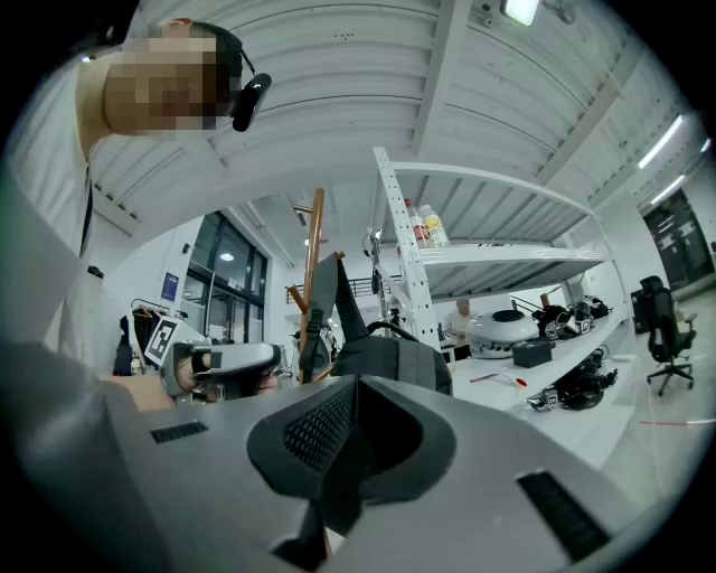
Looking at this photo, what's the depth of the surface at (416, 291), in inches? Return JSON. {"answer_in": 16.1}
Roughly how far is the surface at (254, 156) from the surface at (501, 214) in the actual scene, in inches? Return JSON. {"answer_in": 80.8}
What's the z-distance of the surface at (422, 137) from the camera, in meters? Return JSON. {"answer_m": 1.087}
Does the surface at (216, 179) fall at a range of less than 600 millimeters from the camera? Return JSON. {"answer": false}
